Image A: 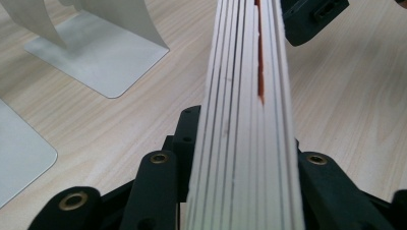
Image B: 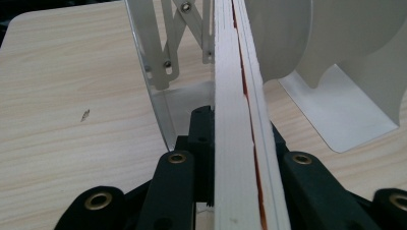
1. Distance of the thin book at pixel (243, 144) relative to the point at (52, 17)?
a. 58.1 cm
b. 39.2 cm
b
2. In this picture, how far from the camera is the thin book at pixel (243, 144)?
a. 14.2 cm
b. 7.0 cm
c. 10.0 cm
b
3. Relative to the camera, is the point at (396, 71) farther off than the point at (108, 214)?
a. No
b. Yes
b
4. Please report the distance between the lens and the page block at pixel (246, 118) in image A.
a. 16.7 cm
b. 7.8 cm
b
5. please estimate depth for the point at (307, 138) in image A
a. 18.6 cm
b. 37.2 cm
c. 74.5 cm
a
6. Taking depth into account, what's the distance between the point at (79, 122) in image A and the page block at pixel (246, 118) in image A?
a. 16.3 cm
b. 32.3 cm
a
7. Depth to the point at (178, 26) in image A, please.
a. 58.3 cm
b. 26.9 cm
b
